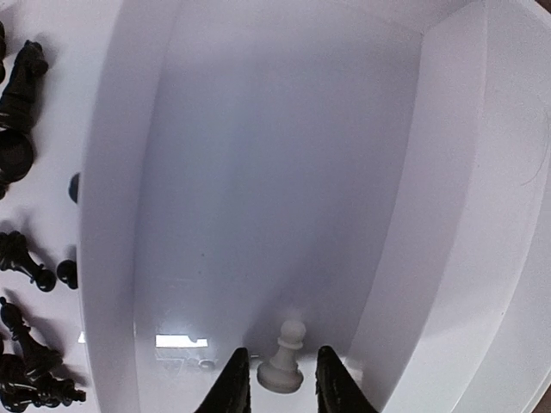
From where this photo was taken, how far away is the surface at (514, 126), in centimetres? Just the number. -> 8.6
I'm checking: the surface at (194, 195) further than 4 centimeters from the camera? -> Yes.
Give me the range from the camera to the surface at (248, 207). (Unit: centimetres) Just the number. -> 8.4
Which lies at the greater depth: the surface at (108, 377) or the surface at (444, 377)? -> surface at (444, 377)
